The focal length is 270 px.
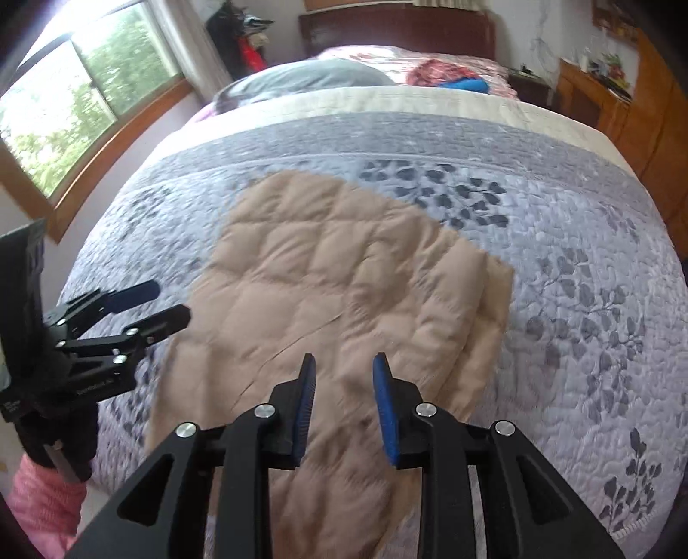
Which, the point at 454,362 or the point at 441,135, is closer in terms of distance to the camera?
the point at 454,362

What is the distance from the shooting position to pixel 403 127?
0.387 metres

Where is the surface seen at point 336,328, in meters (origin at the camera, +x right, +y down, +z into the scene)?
(-0.005, 0.023, 0.172)

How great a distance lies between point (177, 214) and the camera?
0.411 metres

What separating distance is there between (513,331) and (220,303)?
259mm

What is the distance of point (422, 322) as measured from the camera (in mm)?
161

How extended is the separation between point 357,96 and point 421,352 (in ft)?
1.920

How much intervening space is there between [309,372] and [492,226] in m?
0.270

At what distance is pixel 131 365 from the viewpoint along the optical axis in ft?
0.331

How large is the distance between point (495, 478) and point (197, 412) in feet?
0.597

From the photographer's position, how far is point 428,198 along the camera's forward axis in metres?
0.300

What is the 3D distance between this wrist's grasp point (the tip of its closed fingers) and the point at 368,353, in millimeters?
36

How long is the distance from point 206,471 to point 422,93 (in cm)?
67.8

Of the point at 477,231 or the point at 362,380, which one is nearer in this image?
the point at 362,380

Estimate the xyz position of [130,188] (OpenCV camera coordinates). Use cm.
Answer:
(-65.9, -32.2, 57.1)

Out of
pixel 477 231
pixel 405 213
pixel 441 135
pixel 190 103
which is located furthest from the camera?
pixel 190 103

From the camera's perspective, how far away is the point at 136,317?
1.033 ft

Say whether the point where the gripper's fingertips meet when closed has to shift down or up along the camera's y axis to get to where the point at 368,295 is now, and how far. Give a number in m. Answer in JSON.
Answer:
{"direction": "up", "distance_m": 0.035}

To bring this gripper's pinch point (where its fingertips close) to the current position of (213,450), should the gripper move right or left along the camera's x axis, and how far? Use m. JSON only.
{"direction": "left", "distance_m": 0.040}

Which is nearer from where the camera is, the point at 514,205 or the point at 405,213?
the point at 405,213

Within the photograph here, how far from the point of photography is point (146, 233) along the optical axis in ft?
1.360

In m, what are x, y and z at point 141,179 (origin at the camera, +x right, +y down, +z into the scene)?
(-0.620, -0.347, 0.576)

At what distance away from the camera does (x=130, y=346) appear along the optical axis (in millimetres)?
113

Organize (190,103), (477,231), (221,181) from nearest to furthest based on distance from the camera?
(477,231) → (221,181) → (190,103)

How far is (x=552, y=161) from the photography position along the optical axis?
29.8cm

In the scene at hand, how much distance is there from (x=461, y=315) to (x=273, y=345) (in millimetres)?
125

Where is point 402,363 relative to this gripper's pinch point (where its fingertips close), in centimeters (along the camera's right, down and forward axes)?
(3.5, 0.7, 2.5)
